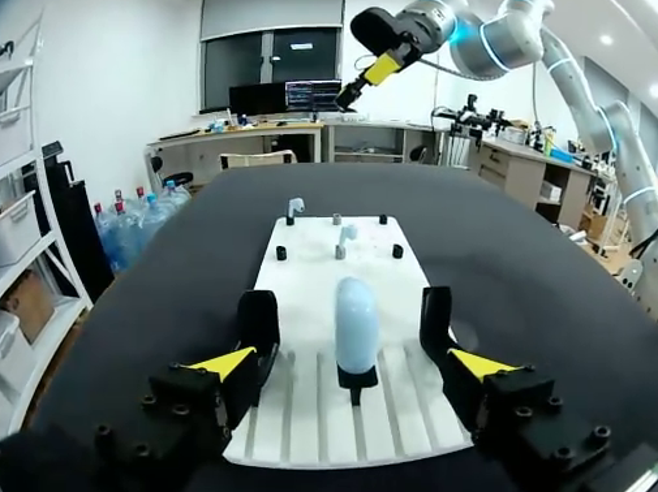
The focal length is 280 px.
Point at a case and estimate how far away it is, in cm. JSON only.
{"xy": [356, 322], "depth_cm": 13.4}
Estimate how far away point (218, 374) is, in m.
0.080
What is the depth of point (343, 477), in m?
0.108
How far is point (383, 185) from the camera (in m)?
0.528
